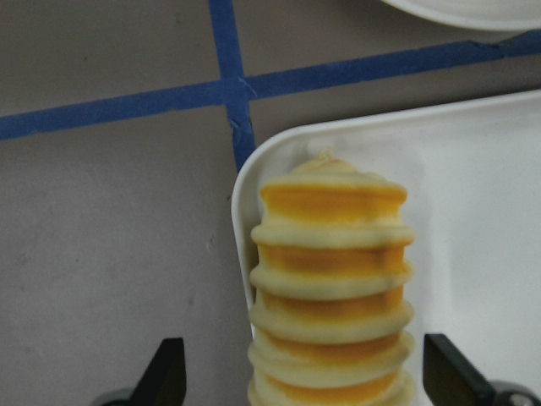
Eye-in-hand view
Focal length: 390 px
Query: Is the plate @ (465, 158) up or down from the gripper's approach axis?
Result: Up
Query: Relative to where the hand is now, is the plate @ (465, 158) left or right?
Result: Right
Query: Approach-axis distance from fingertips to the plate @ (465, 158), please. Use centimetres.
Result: 1.7 centimetres
